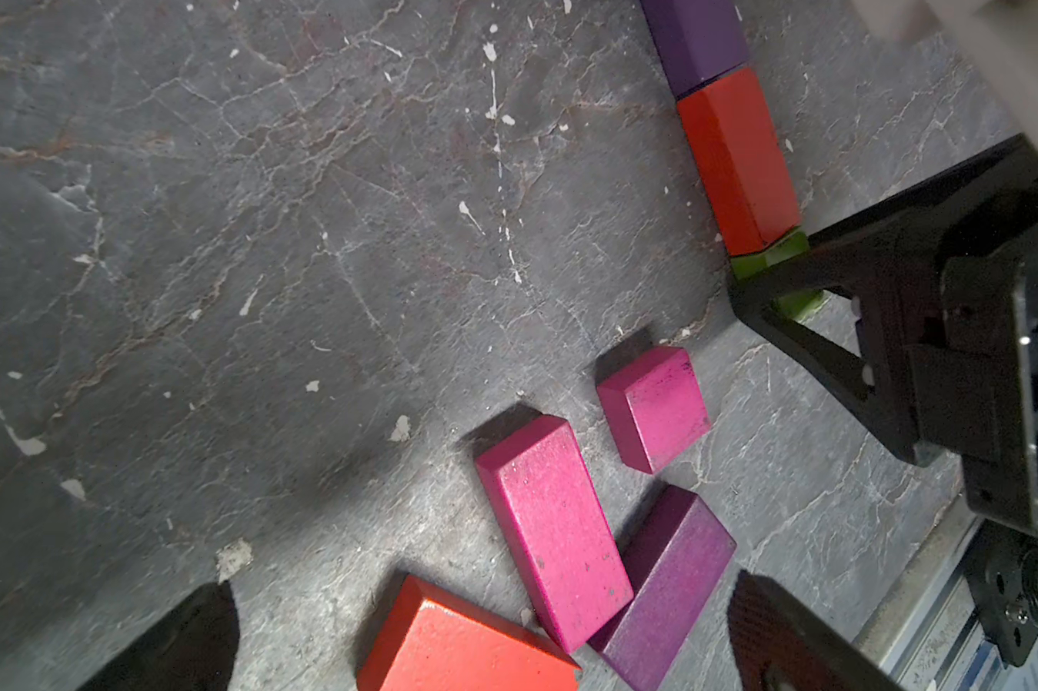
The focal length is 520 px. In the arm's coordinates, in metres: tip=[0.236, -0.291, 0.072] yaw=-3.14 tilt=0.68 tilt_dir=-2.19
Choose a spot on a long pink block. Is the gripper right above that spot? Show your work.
Long pink block: at (551, 530)
Where the gripper would land: (396, 525)
Offset right in the image ≈ 0.043 m
Offset up in the image ≈ -0.003 m
Image right, in the arm's axes = (cos(yaw), sin(yaw)) = (cos(-3.14), sin(-3.14)) = (-1.000, -0.002)
Image up, in the arm's axes = (-sin(yaw), cos(yaw)) = (0.002, -1.000)
Move = offset right × image right + offset up × image up = 0.043 × (-1.000, -0.002) + (-0.003) × (0.002, -1.000) = (-0.043, 0.003) m
Target = tip + move = (0.236, -0.291) + (-0.043, 0.003) = (0.193, -0.288) m
Length of the move = √((-0.043)² + 0.003²) = 0.043 m
Lined up (within 0.02 m)? 0.043 ≥ 0.02, so no
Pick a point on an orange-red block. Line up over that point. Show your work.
Orange-red block: at (468, 673)
Where the gripper would land: (396, 525)
Offset right in the image ≈ 0.017 m
Offset up in the image ≈ -0.037 m
Image right, in the arm's axes = (cos(yaw), sin(yaw)) = (cos(-3.14), sin(-3.14)) = (-1.000, -0.002)
Image up, in the arm's axes = (-sin(yaw), cos(yaw)) = (0.002, -1.000)
Move = offset right × image right + offset up × image up = 0.017 × (-1.000, -0.002) + (-0.037) × (0.002, -1.000) = (-0.017, 0.037) m
Target = tip + move = (0.236, -0.291) + (-0.017, 0.037) = (0.219, -0.254) m
Length of the move = √((-0.017)² + 0.037²) = 0.041 m
Already lined up (within 0.02 m)? 0.041 ≥ 0.02, so no
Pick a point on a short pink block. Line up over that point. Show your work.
Short pink block: at (654, 406)
Where the gripper would land: (396, 525)
Offset right in the image ≈ 0.082 m
Offset up in the image ≈ 0.030 m
Image right, in the arm's axes = (cos(yaw), sin(yaw)) = (cos(-3.14), sin(-3.14)) = (-1.000, -0.002)
Image up, in the arm's axes = (-sin(yaw), cos(yaw)) = (0.002, -1.000)
Move = offset right × image right + offset up × image up = 0.082 × (-1.000, -0.002) + 0.030 × (0.002, -1.000) = (-0.082, -0.030) m
Target = tip + move = (0.236, -0.291) + (-0.082, -0.030) = (0.154, -0.321) m
Length of the move = √((-0.082)² + (-0.030)²) = 0.087 m
Already lined up (within 0.02 m)? 0.087 ≥ 0.02, so no
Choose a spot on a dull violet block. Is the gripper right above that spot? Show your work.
Dull violet block: at (667, 594)
Where the gripper would land: (396, 525)
Offset right in the image ≈ 0.090 m
Offset up in the image ≈ -0.030 m
Image right, in the arm's axes = (cos(yaw), sin(yaw)) = (cos(-3.14), sin(-3.14)) = (-1.000, -0.002)
Image up, in the arm's axes = (-sin(yaw), cos(yaw)) = (0.002, -1.000)
Move = offset right × image right + offset up × image up = 0.090 × (-1.000, -0.002) + (-0.030) × (0.002, -1.000) = (-0.090, 0.030) m
Target = tip + move = (0.236, -0.291) + (-0.090, 0.030) = (0.146, -0.261) m
Length of the move = √((-0.090)² + 0.030²) = 0.095 m
Lined up (within 0.02 m)? 0.095 ≥ 0.02, so no
